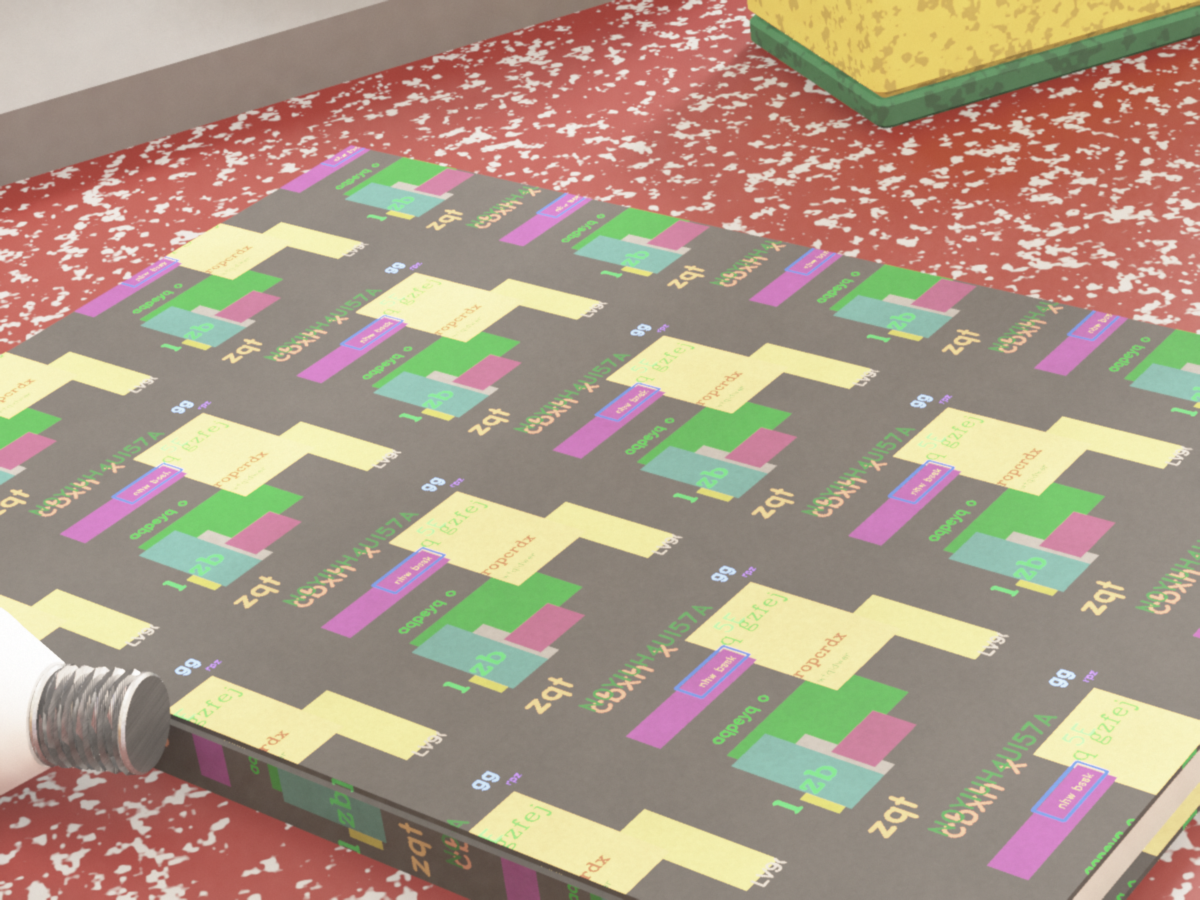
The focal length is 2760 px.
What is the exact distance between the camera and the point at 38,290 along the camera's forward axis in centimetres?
51.2

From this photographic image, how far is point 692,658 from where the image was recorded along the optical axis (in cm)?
36.8

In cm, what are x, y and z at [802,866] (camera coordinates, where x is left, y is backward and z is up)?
(-2.4, -32.9, -5.0)

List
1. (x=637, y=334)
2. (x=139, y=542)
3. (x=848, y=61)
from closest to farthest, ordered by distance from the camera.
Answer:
(x=139, y=542), (x=637, y=334), (x=848, y=61)

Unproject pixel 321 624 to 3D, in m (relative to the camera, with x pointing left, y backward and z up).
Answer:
(0.039, -0.385, -0.024)

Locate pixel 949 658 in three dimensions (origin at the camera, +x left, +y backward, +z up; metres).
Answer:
(-0.046, -0.362, -0.027)

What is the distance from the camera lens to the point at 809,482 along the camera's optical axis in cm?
40.3

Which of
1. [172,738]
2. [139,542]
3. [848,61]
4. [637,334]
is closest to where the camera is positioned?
[172,738]

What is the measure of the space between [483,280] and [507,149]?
7.7cm

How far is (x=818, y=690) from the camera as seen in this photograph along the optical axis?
359 mm

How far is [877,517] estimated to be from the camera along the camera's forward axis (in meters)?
0.393

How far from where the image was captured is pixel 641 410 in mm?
427

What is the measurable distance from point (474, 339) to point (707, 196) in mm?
79

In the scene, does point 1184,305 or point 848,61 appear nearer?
point 1184,305

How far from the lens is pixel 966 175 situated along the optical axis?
20.05 inches

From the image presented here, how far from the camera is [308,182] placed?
0.514m

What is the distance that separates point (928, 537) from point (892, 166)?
0.145m

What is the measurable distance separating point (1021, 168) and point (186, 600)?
193 mm

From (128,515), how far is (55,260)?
0.391 feet

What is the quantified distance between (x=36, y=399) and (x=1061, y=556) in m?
0.173

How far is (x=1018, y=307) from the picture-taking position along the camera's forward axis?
442mm

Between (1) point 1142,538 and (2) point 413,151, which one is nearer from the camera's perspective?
(1) point 1142,538

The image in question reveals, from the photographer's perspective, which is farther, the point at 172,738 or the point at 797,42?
the point at 797,42
